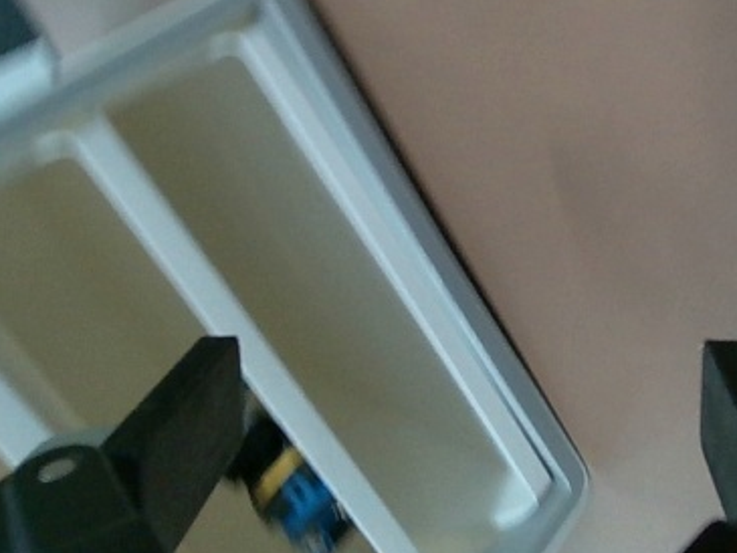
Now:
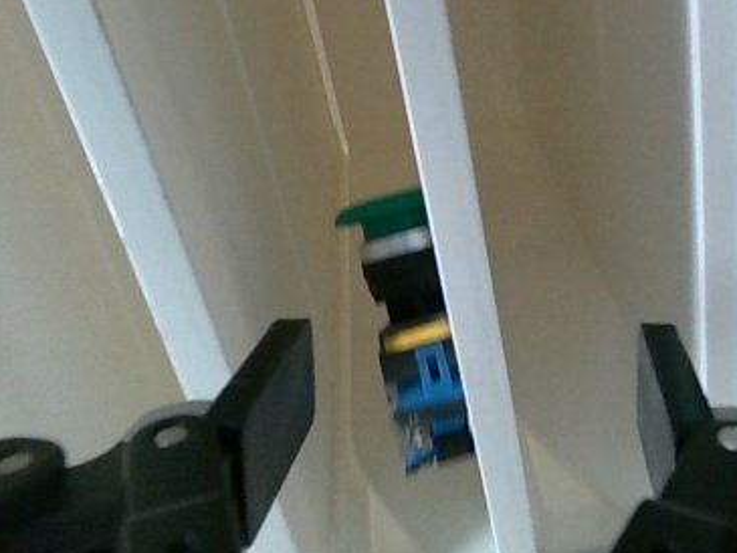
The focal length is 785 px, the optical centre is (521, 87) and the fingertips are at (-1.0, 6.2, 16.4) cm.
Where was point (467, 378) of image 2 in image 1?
[326, 473]
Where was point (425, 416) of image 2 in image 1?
[310, 527]
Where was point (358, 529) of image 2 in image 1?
out of view
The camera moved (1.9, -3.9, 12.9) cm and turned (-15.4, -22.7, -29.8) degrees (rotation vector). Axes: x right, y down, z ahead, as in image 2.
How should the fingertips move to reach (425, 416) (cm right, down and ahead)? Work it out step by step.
In image 1: (310, 527)
Lens distortion: small
Without the rotation = (310, 527) rotated by (15.4, 22.7, 29.8) degrees = (506, 207)
Parallax in y = 207 − 416 = -209 px
Pixels from centre = 207 − 87 = 120 px
Depth = (focal length × move down − pixels from centre × move ahead) ÷ parallax = (785 × (-3.9) − 120 × 12.9) ÷ (-209) = (-3061.5 − 1548) ÷ (-209) = -4609.5 ÷ (-209) = 22.1 cm
Right of the camera = (x − centre x) × depth ÷ focal length = (425 − 521) × 22.1 ÷ 785 = -2.7 cm
Down from the camera = (y − centre y) × depth ÷ focal length = (416 − 87) × 22.1 ÷ 785 = 9.3 cm
From the fingertips = (right, down, depth) − fingertips = (-2.7, 9.3, 22.1) − (-1.0, 6.2, 16.4) = (-1.7, 3.1, 5.7) cm
Would the fingertips close on that exact spot? no
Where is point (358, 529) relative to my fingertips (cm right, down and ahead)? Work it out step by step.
In image 1: out of view, so can't triangulate
Depth ≈ 25.7 cm
Right of the camera = (x − centre x) × depth ÷ focal length = (358 − 521) × 25.7 ÷ 785 = -5.3 cm
Down from the camera = (y − centre y) × depth ÷ focal length = (529 − 87) × 25.7 ÷ 785 = 14.5 cm
From the fingertips = (right, down, depth) − fingertips = (-5.3, 14.5, 25.7) − (-1.0, 6.2, 16.4) = (-4.3, 8.3, 9.3) cm
Would the fingertips close on that exact spot? no
